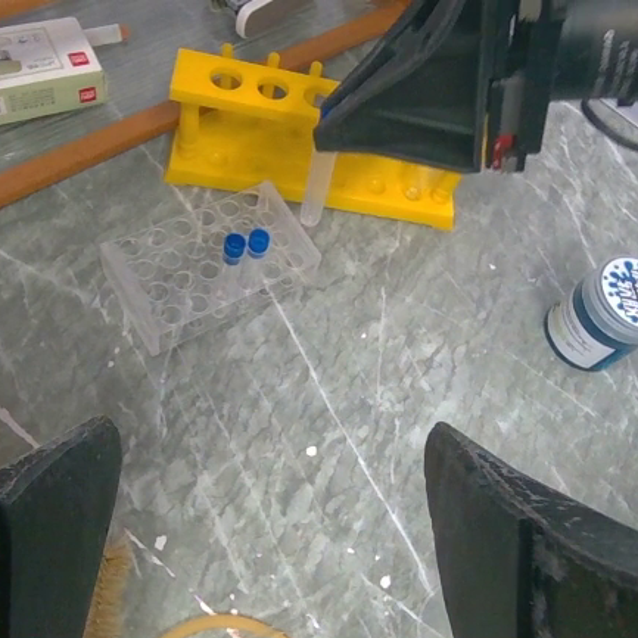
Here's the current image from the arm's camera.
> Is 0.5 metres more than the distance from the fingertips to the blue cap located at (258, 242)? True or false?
True
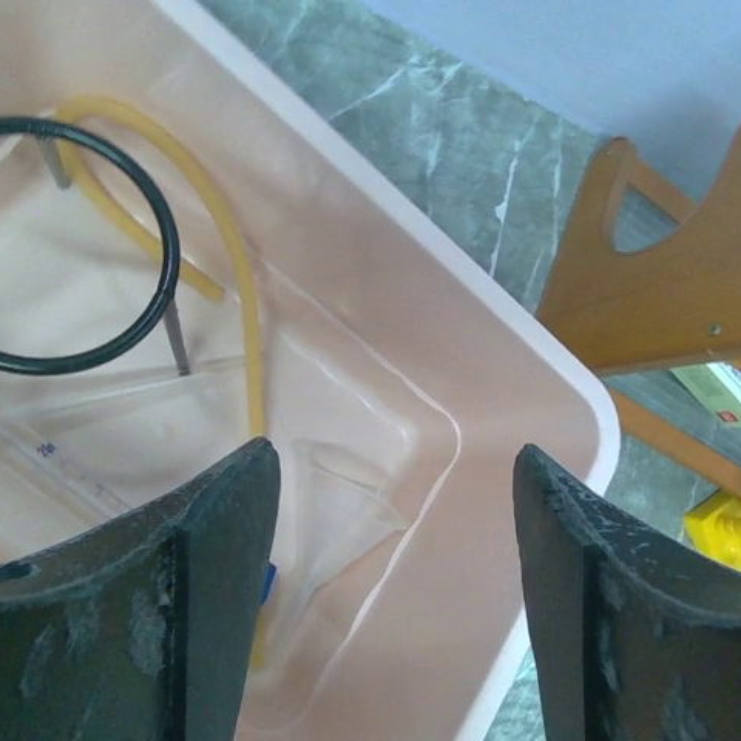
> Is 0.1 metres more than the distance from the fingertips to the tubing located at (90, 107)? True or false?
False
